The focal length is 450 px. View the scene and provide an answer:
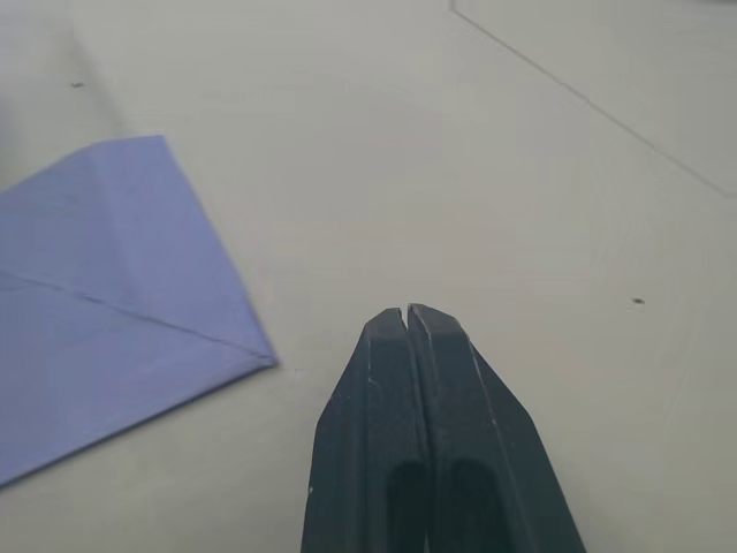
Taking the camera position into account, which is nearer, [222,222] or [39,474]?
[39,474]

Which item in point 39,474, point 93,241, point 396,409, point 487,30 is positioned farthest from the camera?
point 487,30

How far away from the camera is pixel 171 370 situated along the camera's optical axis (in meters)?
0.107

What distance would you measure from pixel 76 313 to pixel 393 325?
87 mm

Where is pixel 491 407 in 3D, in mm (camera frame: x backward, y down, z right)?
(-65, 19, 18)

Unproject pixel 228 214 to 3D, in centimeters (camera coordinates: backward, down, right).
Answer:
(-14.5, -1.9, -4.5)

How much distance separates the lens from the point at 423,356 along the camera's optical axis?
72 millimetres

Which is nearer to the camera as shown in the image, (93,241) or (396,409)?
(396,409)

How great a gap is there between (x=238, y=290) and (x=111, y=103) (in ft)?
0.428

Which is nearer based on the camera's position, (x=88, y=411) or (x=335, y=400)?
(x=335, y=400)

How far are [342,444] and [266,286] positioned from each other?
0.228 ft

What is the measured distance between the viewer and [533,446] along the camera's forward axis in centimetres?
6.1

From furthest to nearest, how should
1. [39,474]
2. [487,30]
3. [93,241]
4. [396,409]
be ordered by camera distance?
[487,30], [93,241], [39,474], [396,409]

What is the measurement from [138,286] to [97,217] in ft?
0.120

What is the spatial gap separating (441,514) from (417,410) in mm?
13

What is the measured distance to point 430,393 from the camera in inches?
2.58

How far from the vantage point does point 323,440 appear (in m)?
0.066

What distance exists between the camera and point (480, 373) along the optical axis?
0.070m

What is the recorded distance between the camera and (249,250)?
13.3 cm

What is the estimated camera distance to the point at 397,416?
0.063 metres

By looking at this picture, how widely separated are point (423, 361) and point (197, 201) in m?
0.109

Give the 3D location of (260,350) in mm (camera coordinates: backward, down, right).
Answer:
(-110, 19, -26)

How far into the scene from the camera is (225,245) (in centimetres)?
13.5
